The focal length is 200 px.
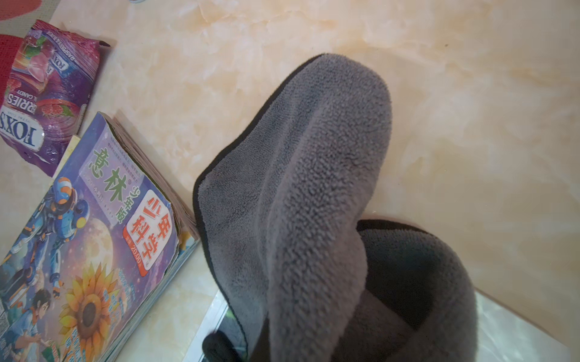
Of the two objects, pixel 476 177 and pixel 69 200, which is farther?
pixel 69 200

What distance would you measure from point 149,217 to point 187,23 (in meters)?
0.19

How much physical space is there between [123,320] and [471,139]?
0.29 m

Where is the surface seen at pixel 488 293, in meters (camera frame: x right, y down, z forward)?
(0.119, 0.065, 0.121)

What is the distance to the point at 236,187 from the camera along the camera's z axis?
134mm

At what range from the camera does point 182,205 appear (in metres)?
0.19

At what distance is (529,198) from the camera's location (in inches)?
4.79

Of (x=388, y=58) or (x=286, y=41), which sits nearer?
(x=388, y=58)

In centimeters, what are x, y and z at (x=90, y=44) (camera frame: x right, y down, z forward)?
(-23.1, -14.5, 23.5)

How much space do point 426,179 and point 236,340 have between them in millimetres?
179

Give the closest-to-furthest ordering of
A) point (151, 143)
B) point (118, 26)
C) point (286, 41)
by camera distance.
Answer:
point (286, 41), point (151, 143), point (118, 26)

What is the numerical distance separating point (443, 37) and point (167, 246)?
260mm

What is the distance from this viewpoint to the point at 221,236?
0.449 ft

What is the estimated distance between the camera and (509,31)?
13.5cm

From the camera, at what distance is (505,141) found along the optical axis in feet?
0.42

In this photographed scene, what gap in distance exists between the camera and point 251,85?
18.5 cm

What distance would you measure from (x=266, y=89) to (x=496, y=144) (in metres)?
0.17

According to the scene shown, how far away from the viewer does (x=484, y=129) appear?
0.13 meters

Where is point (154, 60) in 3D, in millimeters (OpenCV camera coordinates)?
(-151, -122, 227)

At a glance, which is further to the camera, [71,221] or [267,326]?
[71,221]

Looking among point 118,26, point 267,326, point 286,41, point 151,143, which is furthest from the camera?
point 118,26

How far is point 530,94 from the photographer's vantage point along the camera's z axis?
0.419 ft
